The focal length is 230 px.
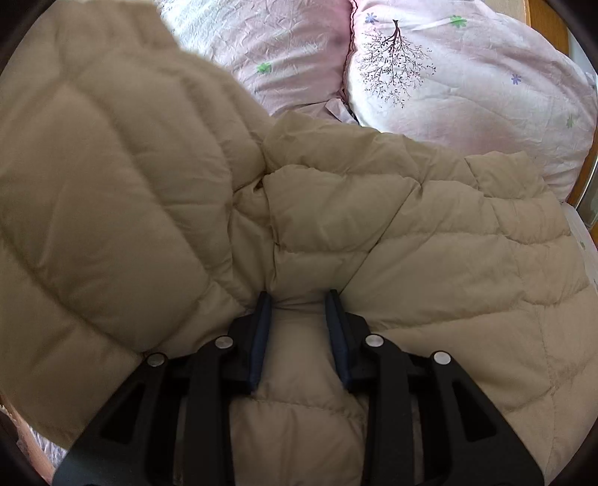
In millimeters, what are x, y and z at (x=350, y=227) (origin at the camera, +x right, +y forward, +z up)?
(25, 108, 8)

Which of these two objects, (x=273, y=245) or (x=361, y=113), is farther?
(x=361, y=113)

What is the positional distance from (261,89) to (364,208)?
0.285 meters

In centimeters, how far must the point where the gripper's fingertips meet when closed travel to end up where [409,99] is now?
31.2

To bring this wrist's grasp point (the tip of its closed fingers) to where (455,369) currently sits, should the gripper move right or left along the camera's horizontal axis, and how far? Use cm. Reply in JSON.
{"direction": "right", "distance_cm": 4.9}

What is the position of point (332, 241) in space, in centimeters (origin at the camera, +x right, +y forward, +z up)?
(1.6, 10.8, 0.1)

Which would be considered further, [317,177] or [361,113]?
[361,113]

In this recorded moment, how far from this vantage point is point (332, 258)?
0.109 m

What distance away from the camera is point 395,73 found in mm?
238

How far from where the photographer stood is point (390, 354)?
6.5 centimetres

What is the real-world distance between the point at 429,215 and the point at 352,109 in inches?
11.27

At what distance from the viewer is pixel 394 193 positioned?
0.368ft

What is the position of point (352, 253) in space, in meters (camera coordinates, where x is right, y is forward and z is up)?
(0.026, 0.110, -0.005)

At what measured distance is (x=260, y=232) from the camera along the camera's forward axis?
11.3 cm

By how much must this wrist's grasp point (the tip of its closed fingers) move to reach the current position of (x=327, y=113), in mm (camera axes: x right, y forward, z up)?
(43, 185, 237)

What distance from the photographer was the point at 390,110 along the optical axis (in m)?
0.276

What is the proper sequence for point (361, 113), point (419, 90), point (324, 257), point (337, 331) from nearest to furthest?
point (337, 331)
point (324, 257)
point (419, 90)
point (361, 113)

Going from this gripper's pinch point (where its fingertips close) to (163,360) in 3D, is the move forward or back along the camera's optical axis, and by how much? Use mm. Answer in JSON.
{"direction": "back", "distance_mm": 69}

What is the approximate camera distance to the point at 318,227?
10.7cm

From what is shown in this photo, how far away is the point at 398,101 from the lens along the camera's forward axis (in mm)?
262

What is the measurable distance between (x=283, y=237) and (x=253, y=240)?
0.60 inches

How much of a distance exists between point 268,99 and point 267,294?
0.297 metres

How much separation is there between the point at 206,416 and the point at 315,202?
0.323 feet

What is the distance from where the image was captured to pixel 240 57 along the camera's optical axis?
0.258 meters

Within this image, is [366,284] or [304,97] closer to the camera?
[366,284]

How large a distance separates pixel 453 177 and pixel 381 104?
22.3cm

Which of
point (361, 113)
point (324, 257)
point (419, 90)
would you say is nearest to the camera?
point (324, 257)
